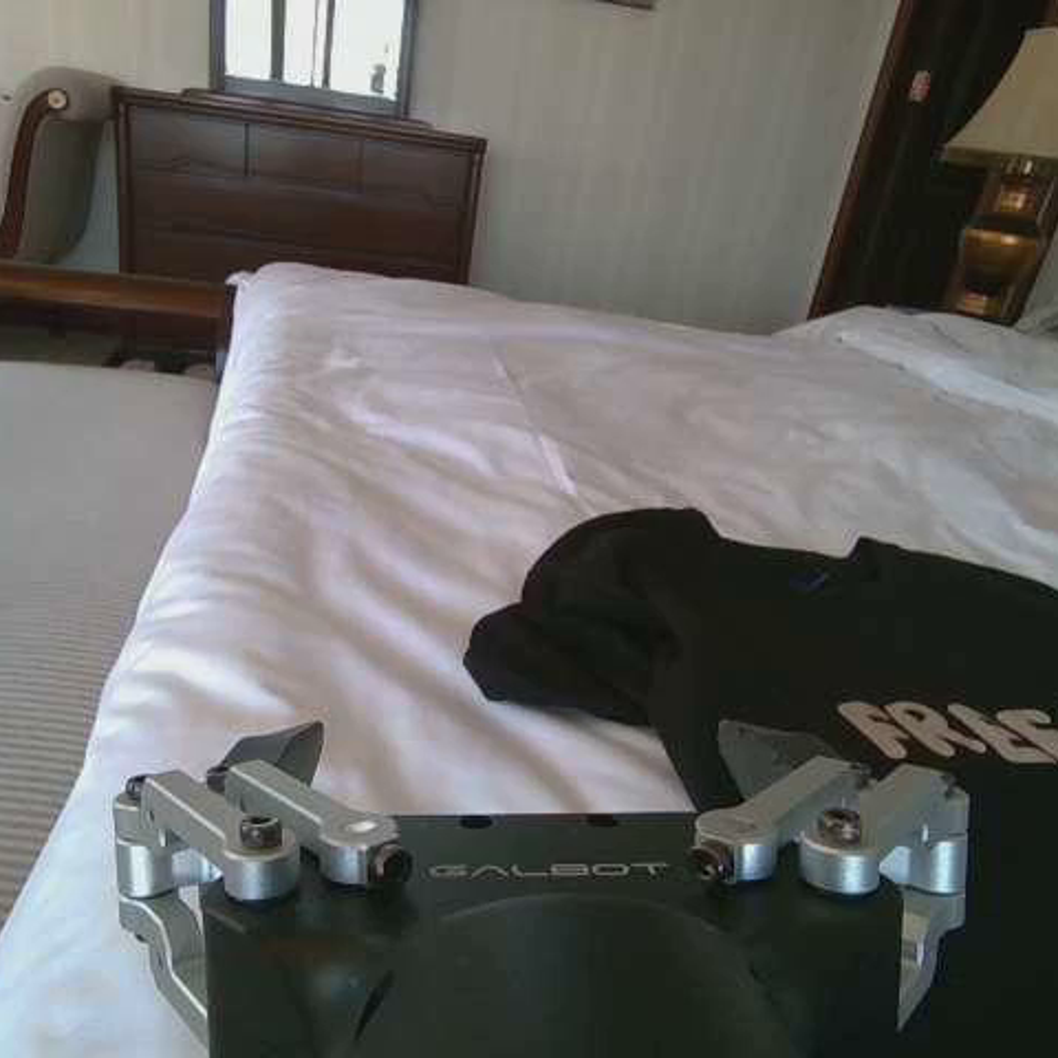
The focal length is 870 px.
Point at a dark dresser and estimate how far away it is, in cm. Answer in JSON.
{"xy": [234, 186], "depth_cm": 275.3}
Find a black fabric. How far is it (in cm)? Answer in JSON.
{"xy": [891, 651], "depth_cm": 55.5}
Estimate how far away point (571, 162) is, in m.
3.33
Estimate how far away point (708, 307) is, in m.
3.65
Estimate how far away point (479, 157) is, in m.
2.83
